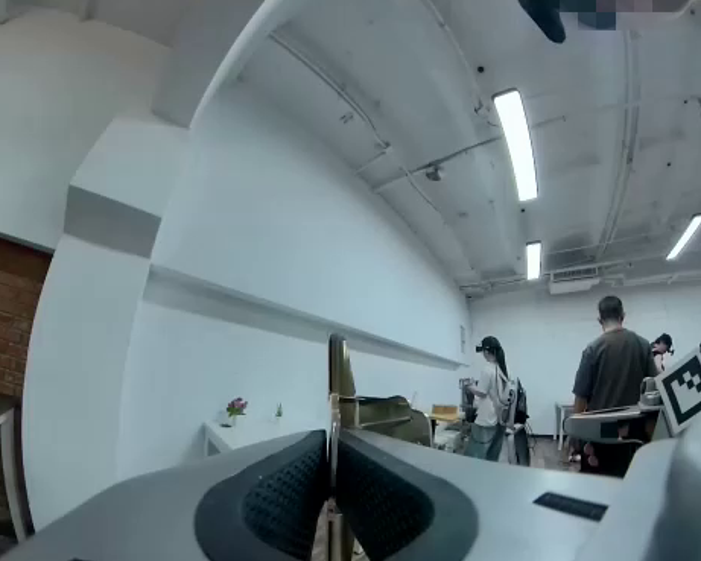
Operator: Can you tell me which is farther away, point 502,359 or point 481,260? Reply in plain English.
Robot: Between point 502,359 and point 481,260, the object deeper in the scene is point 481,260.
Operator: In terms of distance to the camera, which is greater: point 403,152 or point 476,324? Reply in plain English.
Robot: Between point 403,152 and point 476,324, the one lying at greater depth is point 476,324.
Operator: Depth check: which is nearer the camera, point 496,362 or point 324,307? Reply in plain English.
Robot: Of point 496,362 and point 324,307, nearest the camera position is point 324,307.
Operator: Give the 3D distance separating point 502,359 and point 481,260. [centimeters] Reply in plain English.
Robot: The distance of point 502,359 from point 481,260 is about 280 cm.
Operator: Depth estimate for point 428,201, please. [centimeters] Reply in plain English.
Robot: The scene depth at point 428,201 is 257 cm.
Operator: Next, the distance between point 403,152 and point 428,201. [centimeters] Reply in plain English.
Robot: The distance of point 403,152 from point 428,201 is about 61 cm.
